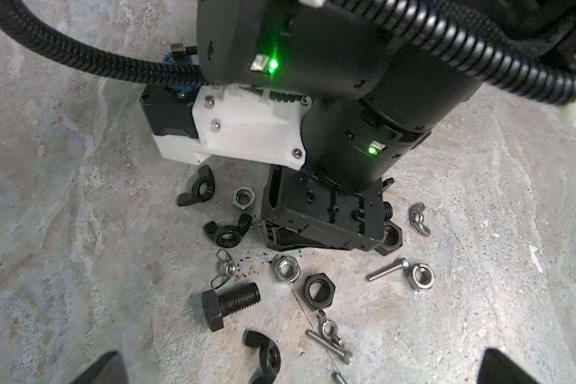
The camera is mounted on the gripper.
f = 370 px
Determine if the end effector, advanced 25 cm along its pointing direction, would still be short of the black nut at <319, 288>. no
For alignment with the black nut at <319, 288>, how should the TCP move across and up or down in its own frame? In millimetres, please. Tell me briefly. You'd move 12 mm to the right and 132 mm down.
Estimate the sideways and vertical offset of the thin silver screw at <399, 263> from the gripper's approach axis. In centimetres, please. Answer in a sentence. The gripper should go 7.8 cm to the right and 12.4 cm down.
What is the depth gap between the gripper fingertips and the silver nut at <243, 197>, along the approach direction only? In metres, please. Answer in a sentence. The forward distance from the fingertips along the tool axis to the silver nut at <243, 197> is 0.206 m.
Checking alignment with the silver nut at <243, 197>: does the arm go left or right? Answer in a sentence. To line up with the silver nut at <243, 197>, the gripper must shift left.
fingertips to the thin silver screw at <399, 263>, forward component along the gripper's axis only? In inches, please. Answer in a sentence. The axial distance from the jaws to the thin silver screw at <399, 263> is 6.6 in.
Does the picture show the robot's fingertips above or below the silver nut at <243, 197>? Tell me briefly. In the picture, the robot's fingertips are below the silver nut at <243, 197>.
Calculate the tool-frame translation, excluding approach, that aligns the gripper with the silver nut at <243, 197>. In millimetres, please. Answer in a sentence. It's 53 mm to the left and 89 mm down in the gripper's frame.
